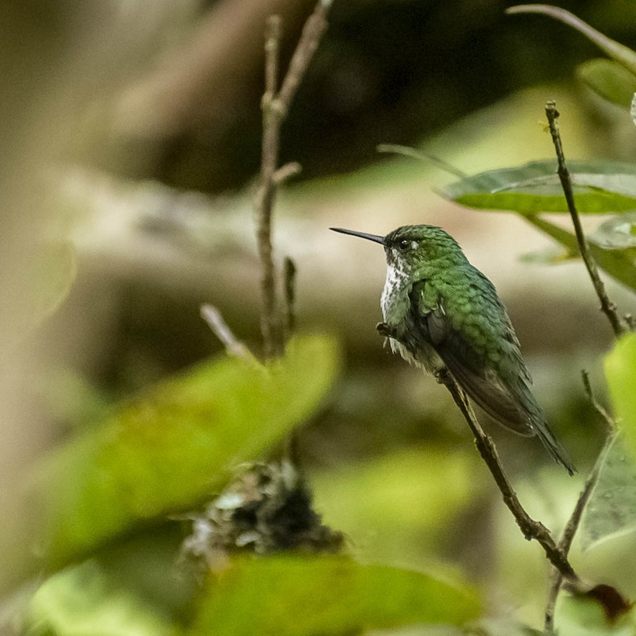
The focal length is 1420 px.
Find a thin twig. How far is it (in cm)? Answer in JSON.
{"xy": [620, 329], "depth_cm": 36.8}
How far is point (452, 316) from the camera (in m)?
0.371
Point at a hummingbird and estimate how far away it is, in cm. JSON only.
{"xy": [457, 328], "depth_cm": 36.6}
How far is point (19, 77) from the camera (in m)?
0.300
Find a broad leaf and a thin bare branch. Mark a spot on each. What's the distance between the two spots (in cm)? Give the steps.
Broad leaf: pixel (168, 448), depth ≈ 35.2 cm
Thin bare branch: pixel (578, 228), depth ≈ 34.3 cm
Gap across the image ≈ 11.4 cm
Depth gap = 35.2 - 34.3 = 0.9 cm
Straight-line distance = √(gap across the image² + depth gap²) = √(11.4² + 0.9²) = 11.4 cm
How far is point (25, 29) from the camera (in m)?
0.297
